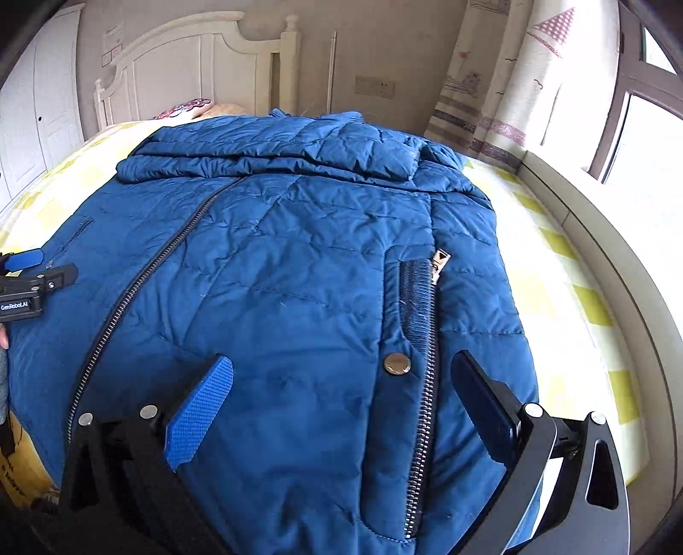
Q1. Is distance camera to the curtain at (512, 86) smaller than 10 centimetres? Answer yes or no.
A1. No

Q2. How much distance separates the camera from the patterned pillow at (184, 106)?
A2. 78 centimetres

Q3. Work out how far pixel (352, 239) is from the camera's viewpoint.
A3. 19 centimetres

